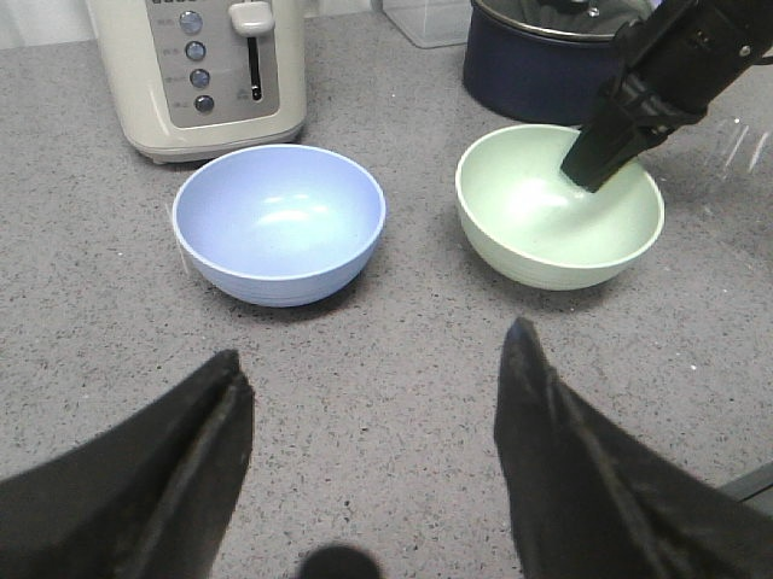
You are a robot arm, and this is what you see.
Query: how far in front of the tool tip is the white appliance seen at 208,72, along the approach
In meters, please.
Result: 0.357 m from the fingertips.
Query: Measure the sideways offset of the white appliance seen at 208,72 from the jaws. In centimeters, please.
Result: 12.3 cm to the left.
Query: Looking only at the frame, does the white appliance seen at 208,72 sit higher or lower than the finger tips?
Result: The white appliance seen at 208,72 is higher in the frame.
